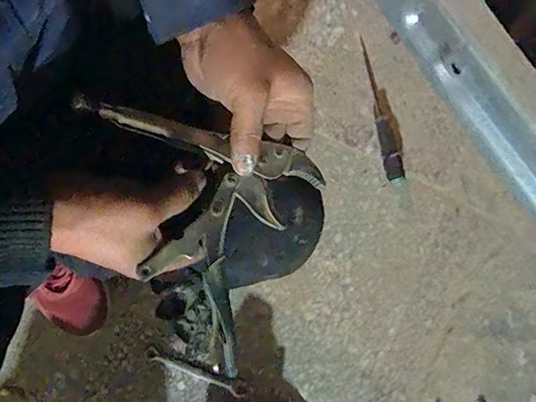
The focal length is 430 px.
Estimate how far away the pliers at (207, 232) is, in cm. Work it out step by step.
Edges: (196, 127), (196, 377)
Actual size parallel to the image plane ≈ 20.6 cm
Size in the image = 377 - 127 = 250 px
Distance from the camera = focal length · actual size / size in the image = 430 · 20.6 / 250 = 35.4 cm
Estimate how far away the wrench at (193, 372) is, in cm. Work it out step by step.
Edges: (148, 350), (247, 392)
Actual size parallel to the image plane ≈ 16.3 cm
Size in the image = √((247 - 148)² + (392 - 350)²) = 108 px
Distance from the camera = focal length · actual size / size in the image = 430 · 16.3 / 108 = 64.9 cm
